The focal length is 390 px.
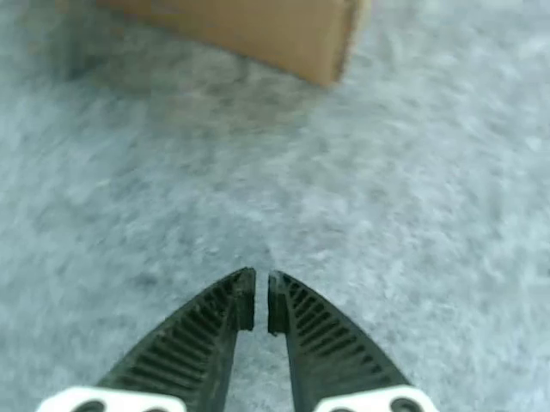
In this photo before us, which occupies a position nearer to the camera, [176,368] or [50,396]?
[176,368]

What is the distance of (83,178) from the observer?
146 mm

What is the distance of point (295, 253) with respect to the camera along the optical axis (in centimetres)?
13.9

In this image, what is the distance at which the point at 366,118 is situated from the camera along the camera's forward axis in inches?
5.73

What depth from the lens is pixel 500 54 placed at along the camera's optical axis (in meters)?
0.148

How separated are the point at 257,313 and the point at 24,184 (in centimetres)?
10.0

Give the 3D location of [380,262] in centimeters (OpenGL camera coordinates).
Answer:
(3.4, -2.0, -13.7)

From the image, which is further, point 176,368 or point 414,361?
point 414,361

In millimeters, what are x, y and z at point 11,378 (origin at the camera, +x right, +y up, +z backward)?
(-97, -61, -136)

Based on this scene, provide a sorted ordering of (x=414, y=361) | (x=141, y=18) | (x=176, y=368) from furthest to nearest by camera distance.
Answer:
(x=141, y=18) → (x=414, y=361) → (x=176, y=368)

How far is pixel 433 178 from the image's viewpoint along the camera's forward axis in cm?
14.1

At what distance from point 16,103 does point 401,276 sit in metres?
0.161

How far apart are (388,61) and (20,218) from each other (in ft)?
0.494

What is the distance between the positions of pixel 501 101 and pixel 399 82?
0.038 metres

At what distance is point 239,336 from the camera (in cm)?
13.5

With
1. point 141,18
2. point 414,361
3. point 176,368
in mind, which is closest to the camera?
point 176,368

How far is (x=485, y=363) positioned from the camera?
0.430 feet

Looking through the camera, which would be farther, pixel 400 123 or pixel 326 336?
pixel 400 123

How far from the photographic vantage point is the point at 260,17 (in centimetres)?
11.9

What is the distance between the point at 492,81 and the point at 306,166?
7.7cm

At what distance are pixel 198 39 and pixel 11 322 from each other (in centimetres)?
12.5

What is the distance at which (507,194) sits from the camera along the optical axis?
140mm

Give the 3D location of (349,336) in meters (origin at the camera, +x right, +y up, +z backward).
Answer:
(0.016, -0.032, -0.095)
